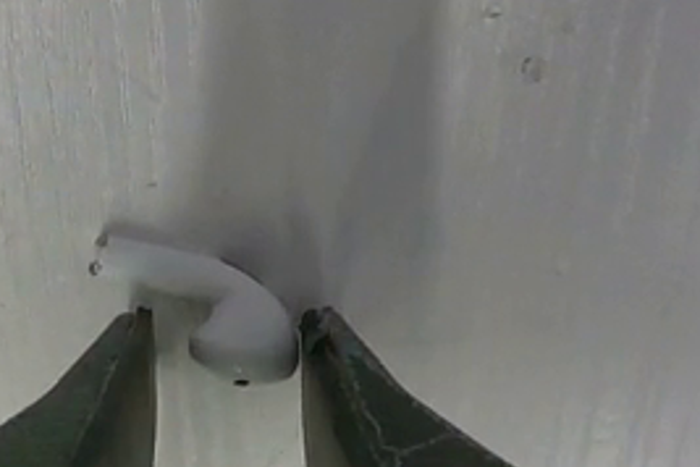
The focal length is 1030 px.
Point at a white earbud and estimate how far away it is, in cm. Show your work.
Position in the image: (250, 345)
Edge pixels: (125, 236), (290, 373)
Apparent span = sqrt((290 - 125)^2 + (373 - 236)^2) = 214 px
Real span: about 3.2 cm
Distance from the camera = focal length * real span / apparent span = 1030 * 3.2 / 214 = 15.4 cm
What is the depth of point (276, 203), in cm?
14.2
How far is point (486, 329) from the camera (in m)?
0.15
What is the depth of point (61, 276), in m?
0.15
